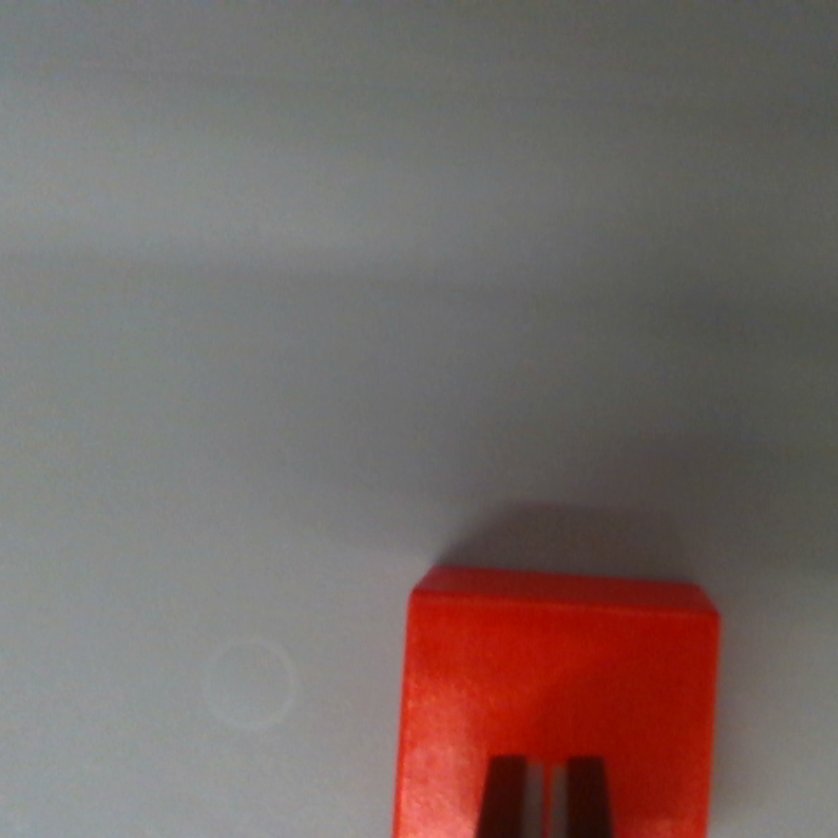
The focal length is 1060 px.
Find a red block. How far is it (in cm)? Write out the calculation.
Location: (549, 667)
Opposite edges: (403, 701), (713, 720)
Span in the image = √((713 - 403)² + (720 - 701)²) = 311 px
Physical span ≈ 4.4 cm
Depth = focal length · physical span / span in the image = 1060 · 4.4 / 311 = 15.0 cm
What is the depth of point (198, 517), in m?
0.172
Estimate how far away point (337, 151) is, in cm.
16.9
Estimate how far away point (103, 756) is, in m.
0.175
